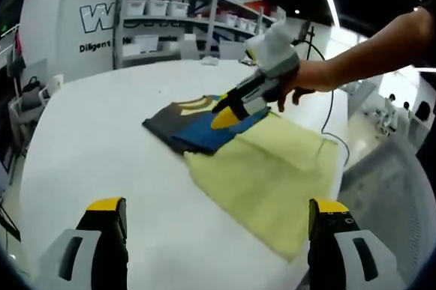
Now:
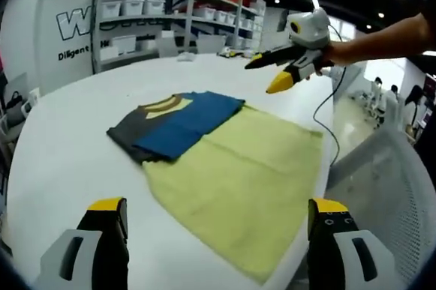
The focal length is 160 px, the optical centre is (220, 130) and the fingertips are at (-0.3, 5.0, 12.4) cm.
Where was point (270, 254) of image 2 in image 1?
[296, 238]
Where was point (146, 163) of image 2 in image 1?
[188, 153]
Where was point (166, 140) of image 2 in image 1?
[203, 135]
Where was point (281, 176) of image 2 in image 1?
[303, 175]
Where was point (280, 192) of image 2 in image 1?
[302, 188]
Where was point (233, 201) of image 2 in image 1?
[265, 192]
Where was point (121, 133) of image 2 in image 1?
[158, 125]
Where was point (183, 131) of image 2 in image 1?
[218, 129]
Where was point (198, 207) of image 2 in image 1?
[237, 196]
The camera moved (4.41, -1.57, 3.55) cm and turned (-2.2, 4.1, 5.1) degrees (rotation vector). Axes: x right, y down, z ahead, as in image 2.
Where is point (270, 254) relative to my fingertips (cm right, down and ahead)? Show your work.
Match in image 1: (296, 238)
Lens distortion: too large to triangulate
Estimated depth ≈ 13.9 cm
Right of the camera ≈ 5.9 cm
Down from the camera ≈ 14.7 cm
From the fingertips = (right, down, depth) − fingertips = (5.9, 14.7, 13.9) − (-0.3, 5.0, 12.4) = (6.2, 9.7, 1.5) cm
Between the fingers? no
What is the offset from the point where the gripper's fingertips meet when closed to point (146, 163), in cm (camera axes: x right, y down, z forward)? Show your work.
Match in image 1: (188, 153)
Lens distortion: too large to triangulate
Estimated depth ≈ 22.9 cm
Right of the camera ≈ -11.5 cm
Down from the camera ≈ 5.3 cm
From the fingertips = (right, down, depth) − fingertips = (-11.5, 5.3, 22.9) − (-0.3, 5.0, 12.4) = (-11.2, 0.3, 10.5) cm
Between the fingers? no
